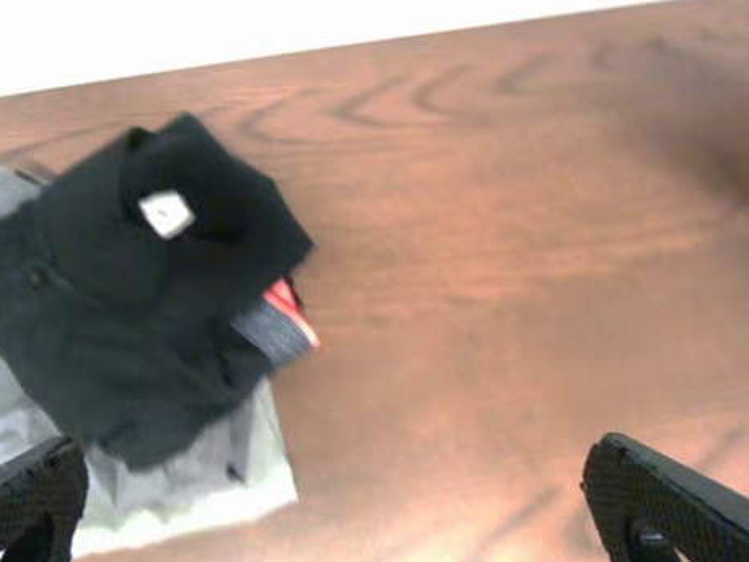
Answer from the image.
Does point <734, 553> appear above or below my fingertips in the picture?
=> below
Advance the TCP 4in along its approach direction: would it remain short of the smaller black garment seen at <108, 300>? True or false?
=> true
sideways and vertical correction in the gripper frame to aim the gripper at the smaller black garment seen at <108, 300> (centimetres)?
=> left: 15.4cm / down: 9.9cm
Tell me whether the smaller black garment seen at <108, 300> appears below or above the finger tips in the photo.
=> above
